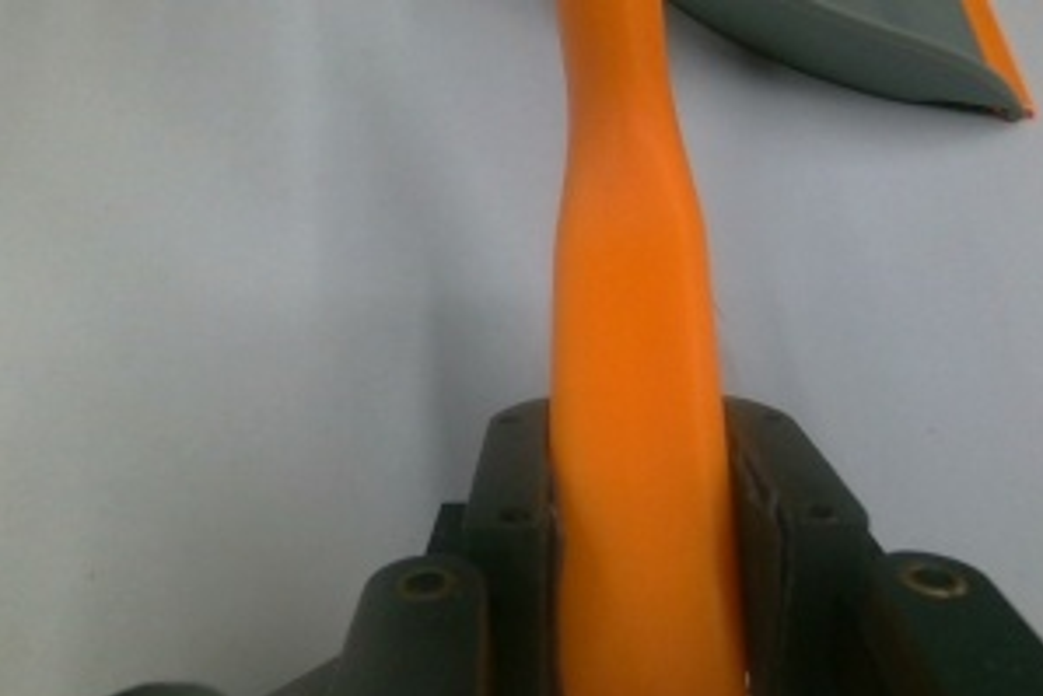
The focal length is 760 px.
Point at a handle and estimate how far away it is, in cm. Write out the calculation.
Location: (635, 526)
Endpoints: (550, 420), (722, 419)
Span in pixels = √((722 − 550)² + (420 − 419)²) = 172 px
True span ≈ 2.0 cm
Depth = focal length × true span / span in pixels = 760 × 2.0 / 172 = 8.8 cm
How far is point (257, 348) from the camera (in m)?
0.164
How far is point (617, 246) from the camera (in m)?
0.090
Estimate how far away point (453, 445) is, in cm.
15.9
